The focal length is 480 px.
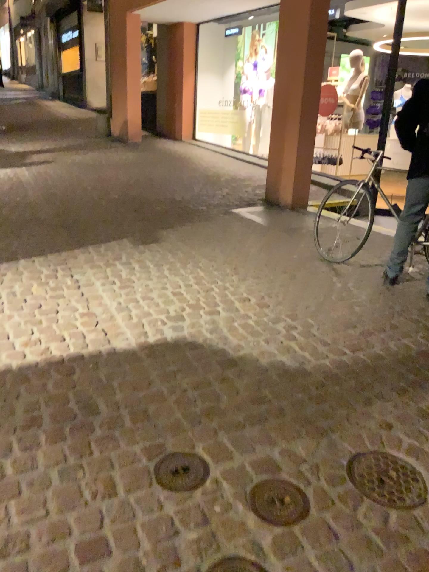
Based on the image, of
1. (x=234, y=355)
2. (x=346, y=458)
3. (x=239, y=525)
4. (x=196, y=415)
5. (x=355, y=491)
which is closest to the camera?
(x=239, y=525)

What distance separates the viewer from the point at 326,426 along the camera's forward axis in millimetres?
2016

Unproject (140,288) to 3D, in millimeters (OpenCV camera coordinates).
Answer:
(-495, 58, 3229)

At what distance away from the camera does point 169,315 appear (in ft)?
9.50

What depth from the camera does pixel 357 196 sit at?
3.68 metres

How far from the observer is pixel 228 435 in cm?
192

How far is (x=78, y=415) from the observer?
1977 mm

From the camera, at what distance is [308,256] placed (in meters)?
4.00

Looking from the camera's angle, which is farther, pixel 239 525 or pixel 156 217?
pixel 156 217

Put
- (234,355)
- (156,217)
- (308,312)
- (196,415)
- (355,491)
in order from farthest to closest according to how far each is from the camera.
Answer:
1. (156,217)
2. (308,312)
3. (234,355)
4. (196,415)
5. (355,491)

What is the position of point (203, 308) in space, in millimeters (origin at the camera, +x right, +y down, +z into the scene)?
(-65, 181, 3008)

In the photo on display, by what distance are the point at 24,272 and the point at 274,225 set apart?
255 centimetres

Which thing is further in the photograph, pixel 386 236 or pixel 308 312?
pixel 386 236

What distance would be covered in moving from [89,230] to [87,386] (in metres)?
2.41

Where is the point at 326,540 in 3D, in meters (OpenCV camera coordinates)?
(0.35, 0.82, 1.49)

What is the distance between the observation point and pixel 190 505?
1.59m

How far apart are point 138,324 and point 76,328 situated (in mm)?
350

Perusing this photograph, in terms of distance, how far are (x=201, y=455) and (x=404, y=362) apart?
52.4 inches

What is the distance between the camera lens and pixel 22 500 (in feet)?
5.11

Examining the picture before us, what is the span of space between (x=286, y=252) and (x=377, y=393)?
1987 millimetres

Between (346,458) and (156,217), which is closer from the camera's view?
(346,458)

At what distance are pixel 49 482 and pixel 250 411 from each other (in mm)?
858

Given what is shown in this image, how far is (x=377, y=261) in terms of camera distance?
381cm
